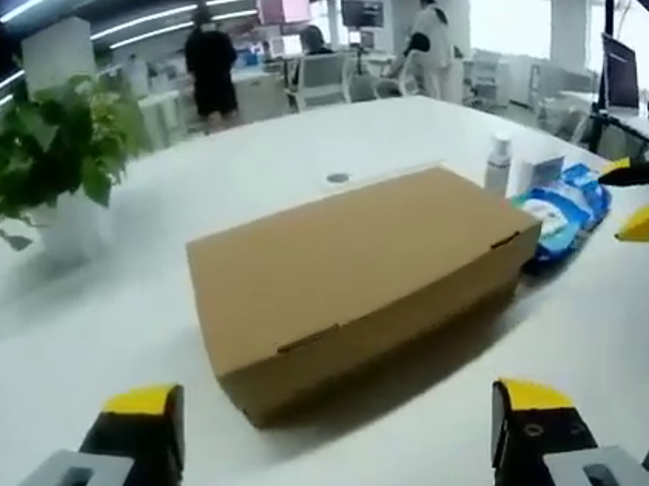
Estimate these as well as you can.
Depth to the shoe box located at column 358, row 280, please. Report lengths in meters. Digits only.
0.223
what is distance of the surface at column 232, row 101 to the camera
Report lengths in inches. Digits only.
99.8
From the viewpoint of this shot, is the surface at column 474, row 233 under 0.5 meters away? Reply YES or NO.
YES.
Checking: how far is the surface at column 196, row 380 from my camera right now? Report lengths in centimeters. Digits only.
26.2
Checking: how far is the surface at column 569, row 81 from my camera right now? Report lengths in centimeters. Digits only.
311.2
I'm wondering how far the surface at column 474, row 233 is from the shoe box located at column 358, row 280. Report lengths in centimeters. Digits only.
11.0
